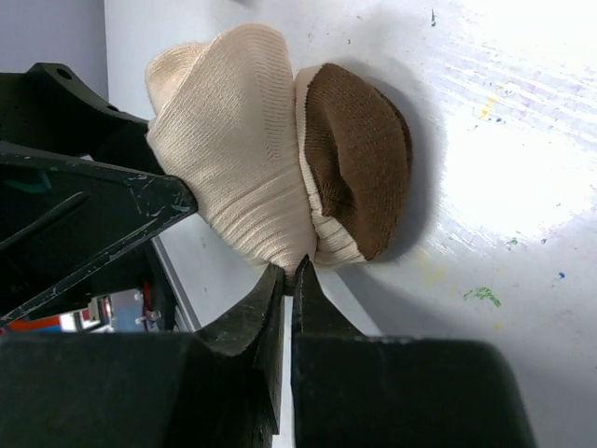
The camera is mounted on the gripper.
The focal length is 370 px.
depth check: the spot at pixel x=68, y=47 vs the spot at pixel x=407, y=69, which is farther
the spot at pixel x=68, y=47
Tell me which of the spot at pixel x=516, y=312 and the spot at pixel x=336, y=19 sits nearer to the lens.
the spot at pixel x=516, y=312
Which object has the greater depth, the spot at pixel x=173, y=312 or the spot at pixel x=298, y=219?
the spot at pixel x=173, y=312
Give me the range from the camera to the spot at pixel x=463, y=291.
roughly 109 mm
